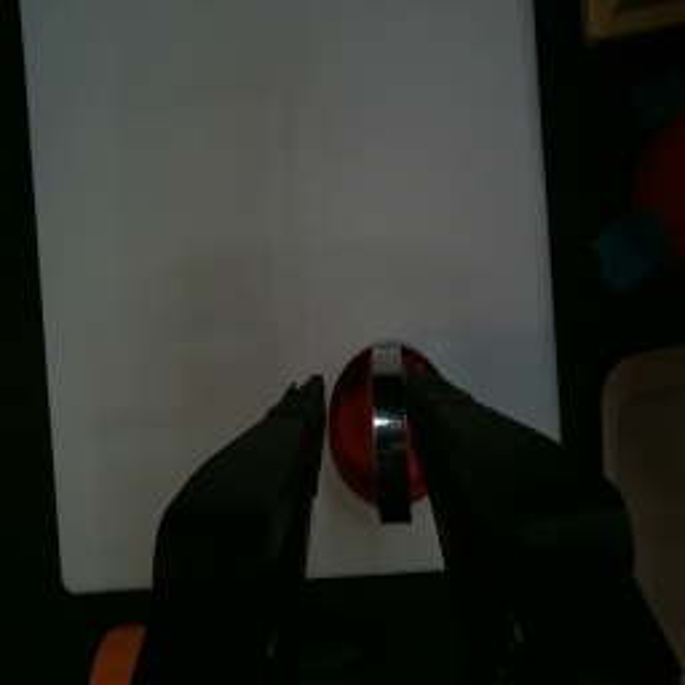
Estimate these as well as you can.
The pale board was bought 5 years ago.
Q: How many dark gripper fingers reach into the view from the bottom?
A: Two gripper fingers reach into the view.
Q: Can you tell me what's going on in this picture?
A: A dark gripper is positioned over a pale board in a dimly lit scene, with a shiny metallic strip and a round red item between its fingers. Parts of tan containers and another red item are visible along the right side, and something orange shows at the bottom left.
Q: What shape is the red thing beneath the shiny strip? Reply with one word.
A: Round
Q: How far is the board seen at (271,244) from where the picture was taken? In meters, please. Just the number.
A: 0.206
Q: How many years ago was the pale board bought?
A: 5 years ago
